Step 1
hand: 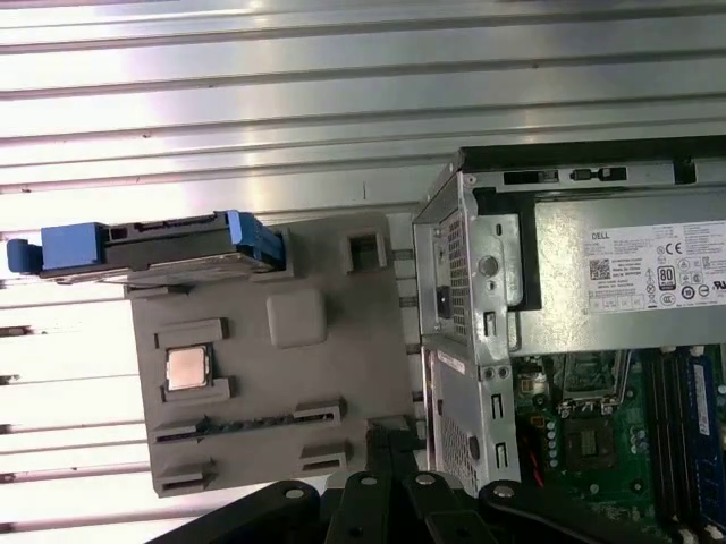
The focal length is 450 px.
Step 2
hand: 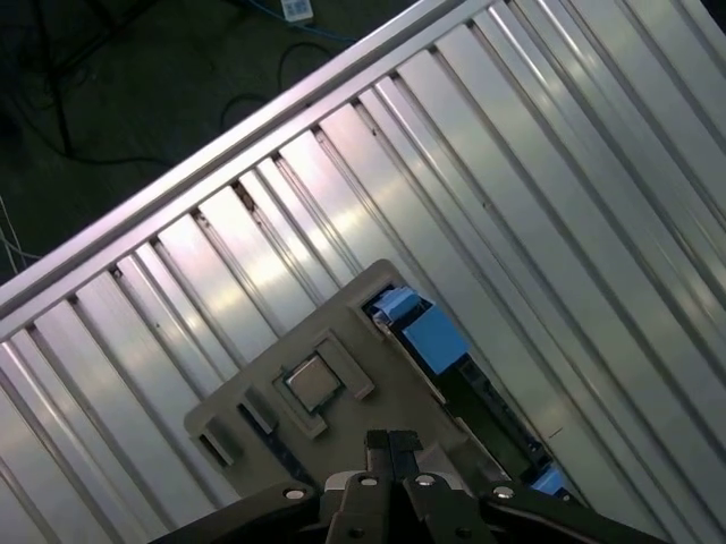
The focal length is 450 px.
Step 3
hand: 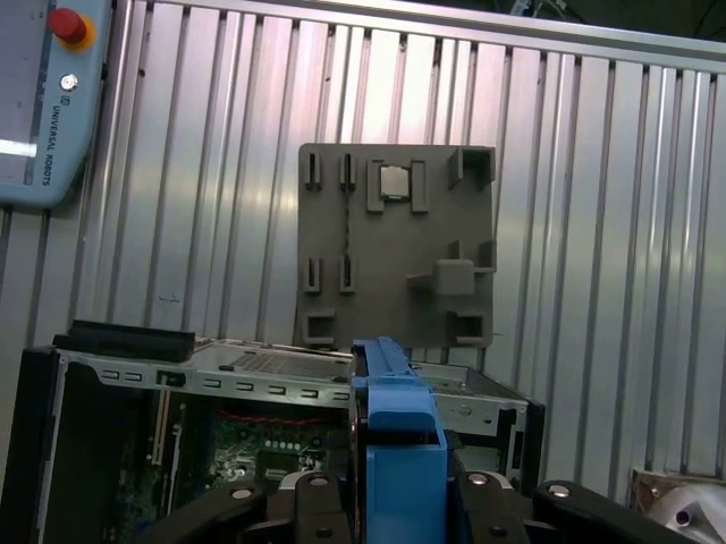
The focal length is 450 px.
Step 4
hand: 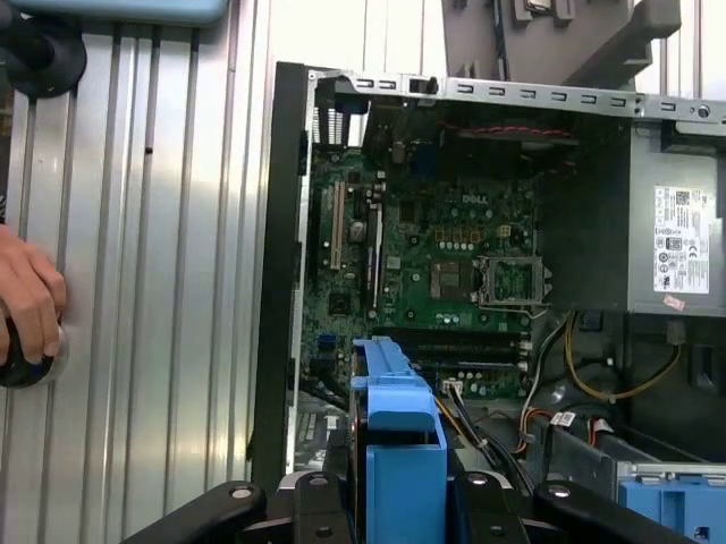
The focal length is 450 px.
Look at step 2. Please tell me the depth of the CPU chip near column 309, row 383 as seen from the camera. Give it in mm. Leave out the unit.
344
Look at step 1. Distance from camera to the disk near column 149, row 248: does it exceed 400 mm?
nope
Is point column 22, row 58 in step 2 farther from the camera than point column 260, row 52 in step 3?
yep
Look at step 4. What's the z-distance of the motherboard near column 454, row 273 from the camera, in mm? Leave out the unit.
456
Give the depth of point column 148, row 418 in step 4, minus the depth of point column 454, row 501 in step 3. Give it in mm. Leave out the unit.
332
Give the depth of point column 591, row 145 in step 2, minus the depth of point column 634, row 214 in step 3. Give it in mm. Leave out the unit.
-123
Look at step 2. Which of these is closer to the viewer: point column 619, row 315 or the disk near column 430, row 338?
disk near column 430, row 338
